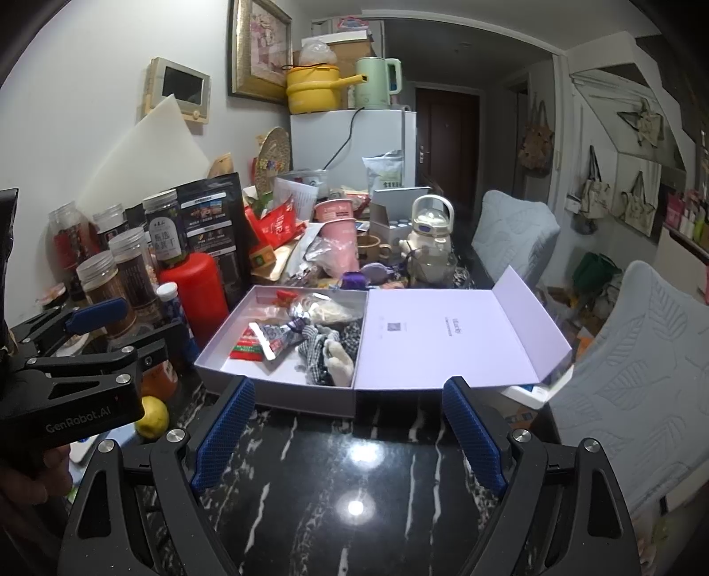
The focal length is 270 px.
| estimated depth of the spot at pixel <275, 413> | 0.330 meters |
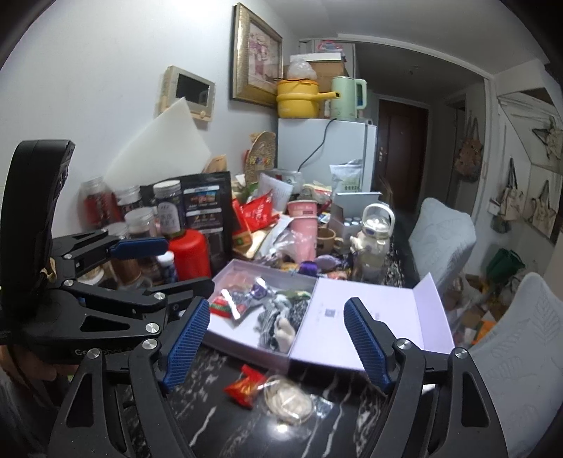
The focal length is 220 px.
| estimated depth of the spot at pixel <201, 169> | 0.666 meters |
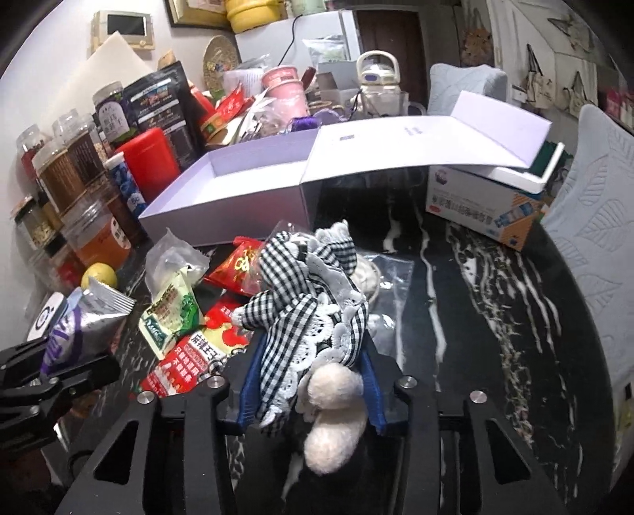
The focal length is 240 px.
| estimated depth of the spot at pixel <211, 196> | 0.366 meters |
